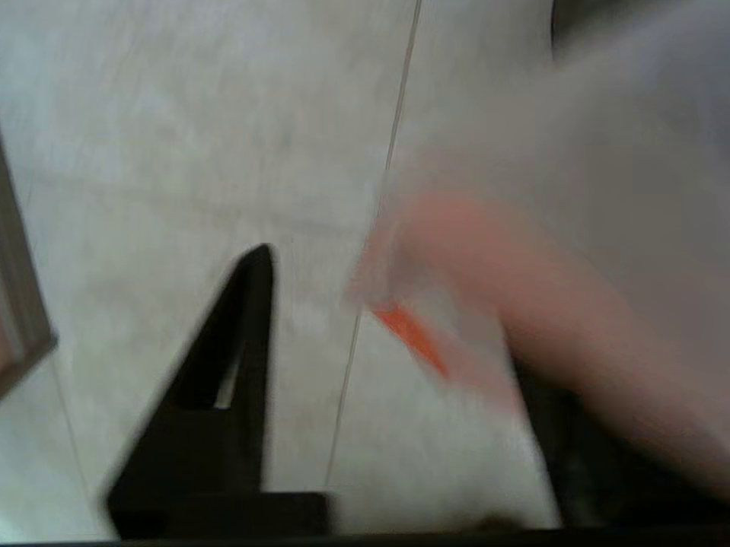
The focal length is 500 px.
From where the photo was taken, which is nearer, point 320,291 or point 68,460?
point 320,291

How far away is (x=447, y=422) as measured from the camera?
473 millimetres

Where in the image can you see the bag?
[583,227]

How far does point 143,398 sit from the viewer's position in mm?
516

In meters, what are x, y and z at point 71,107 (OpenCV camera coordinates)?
(-0.221, -0.125, 0.359)

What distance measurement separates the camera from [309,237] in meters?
0.389

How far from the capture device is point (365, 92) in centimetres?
32.4

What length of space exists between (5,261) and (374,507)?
1.467 ft

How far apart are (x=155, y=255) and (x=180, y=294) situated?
4.2cm

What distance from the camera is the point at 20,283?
43.6 centimetres

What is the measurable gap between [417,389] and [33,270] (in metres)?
0.378

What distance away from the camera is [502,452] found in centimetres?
48.3

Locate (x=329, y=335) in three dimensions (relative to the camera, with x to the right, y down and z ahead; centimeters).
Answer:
(-3.3, 5.6, 43.9)

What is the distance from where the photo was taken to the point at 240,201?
381 millimetres

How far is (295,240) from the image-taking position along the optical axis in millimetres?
392

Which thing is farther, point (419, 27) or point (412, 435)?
point (412, 435)

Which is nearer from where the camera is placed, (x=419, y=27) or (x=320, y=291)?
(x=419, y=27)

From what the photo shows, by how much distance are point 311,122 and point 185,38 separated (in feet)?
0.321
